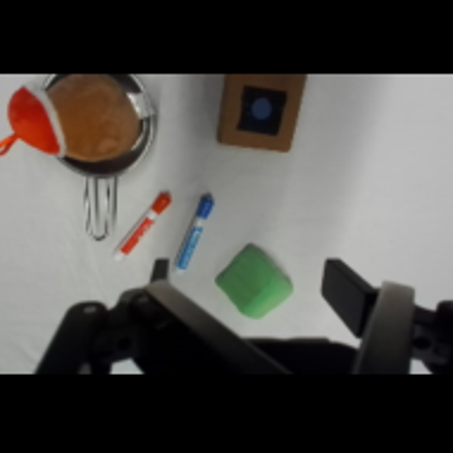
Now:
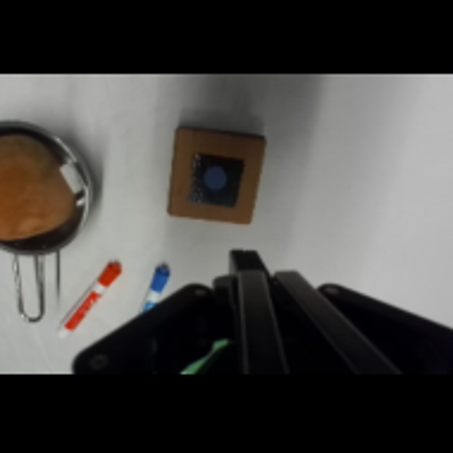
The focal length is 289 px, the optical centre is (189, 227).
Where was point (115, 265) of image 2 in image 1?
[166, 195]
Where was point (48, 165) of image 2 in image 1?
[122, 94]
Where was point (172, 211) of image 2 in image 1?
[222, 139]
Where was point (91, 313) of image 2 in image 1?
[144, 238]
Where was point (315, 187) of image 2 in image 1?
[344, 122]
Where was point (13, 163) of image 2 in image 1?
[97, 88]
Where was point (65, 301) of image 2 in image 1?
[120, 229]
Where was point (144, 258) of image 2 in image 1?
[191, 189]
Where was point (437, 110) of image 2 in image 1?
out of view
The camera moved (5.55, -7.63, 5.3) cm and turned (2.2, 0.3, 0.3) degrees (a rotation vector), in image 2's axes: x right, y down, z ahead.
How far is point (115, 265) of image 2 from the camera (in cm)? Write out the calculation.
In image 1: (166, 195)
Lens distortion: small
Without the rotation = (166, 195) rotated by (-2.2, -0.3, -0.3) degrees = (164, 206)
Parallax in y = 206 − 265 = -59 px
Pixels from centre = 206 − 227 = -21 px
Depth = (focal length × move down − pixels from centre × move ahead) / parallax = (289 × (-7.63) − (-21) × 5.3) / (-59) = (-2205.07 − (-111.3)) / (-59) = -2093.77 / (-59) = 35.5 cm
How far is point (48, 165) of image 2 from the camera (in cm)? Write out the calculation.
In image 1: (122, 94)
Lens distortion: small
Without the rotation = (122, 94) rotated by (-2.2, -0.3, -0.3) degrees = (121, 107)
Parallax in x = 121 − 48 = 73 px
Pixels from centre = 121 − 189 = -68 px
Depth = (focal length × move right − pixels from centre × move ahead) / parallax = (289 × 5.55 − (-68) × 5.3) / 73 = (1603.95 − (-360.4)) / 73 = 1964.35 / 73 = 26.9 cm
